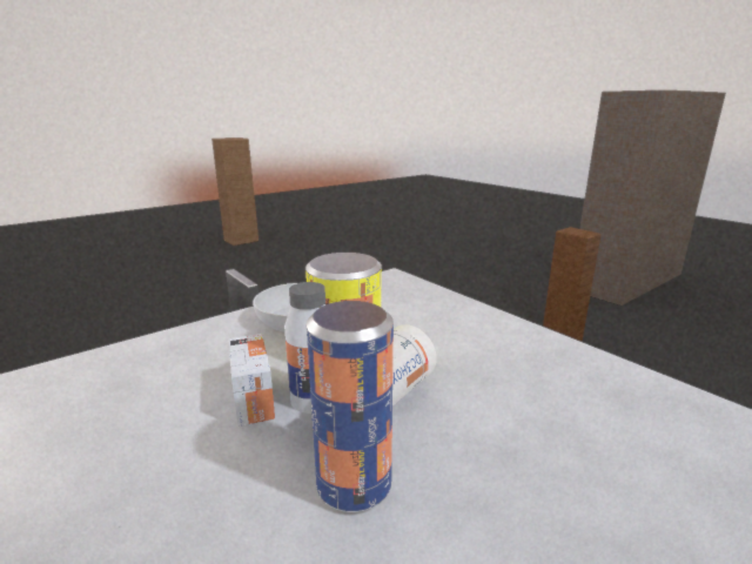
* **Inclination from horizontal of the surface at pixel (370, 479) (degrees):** 90
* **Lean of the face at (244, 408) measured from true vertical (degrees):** 0
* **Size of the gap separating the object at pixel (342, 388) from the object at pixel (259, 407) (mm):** 77
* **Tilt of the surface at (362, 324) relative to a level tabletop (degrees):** 1
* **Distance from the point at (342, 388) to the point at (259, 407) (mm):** 151
